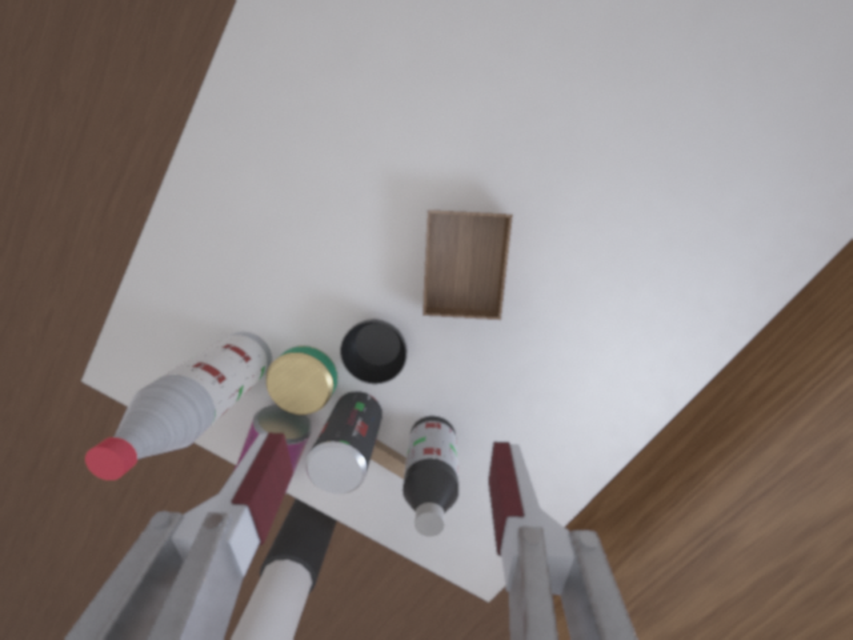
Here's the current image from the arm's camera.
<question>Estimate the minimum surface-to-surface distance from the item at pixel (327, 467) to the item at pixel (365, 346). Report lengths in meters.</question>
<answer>approximately 0.030 m</answer>
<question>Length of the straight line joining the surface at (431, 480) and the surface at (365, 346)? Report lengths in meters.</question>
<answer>approximately 0.180 m</answer>
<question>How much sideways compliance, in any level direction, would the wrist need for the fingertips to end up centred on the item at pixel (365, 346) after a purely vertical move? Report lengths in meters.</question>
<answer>approximately 0.101 m</answer>
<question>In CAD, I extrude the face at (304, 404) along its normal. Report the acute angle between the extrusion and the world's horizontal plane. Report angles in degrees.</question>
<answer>approximately 89 degrees</answer>
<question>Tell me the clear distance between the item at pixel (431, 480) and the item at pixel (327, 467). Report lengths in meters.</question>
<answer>approximately 0.042 m</answer>
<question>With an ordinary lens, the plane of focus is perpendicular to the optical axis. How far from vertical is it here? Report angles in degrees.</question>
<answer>approximately 73 degrees</answer>
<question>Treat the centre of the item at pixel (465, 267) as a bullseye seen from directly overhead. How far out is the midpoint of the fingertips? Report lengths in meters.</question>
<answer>approximately 0.051 m</answer>
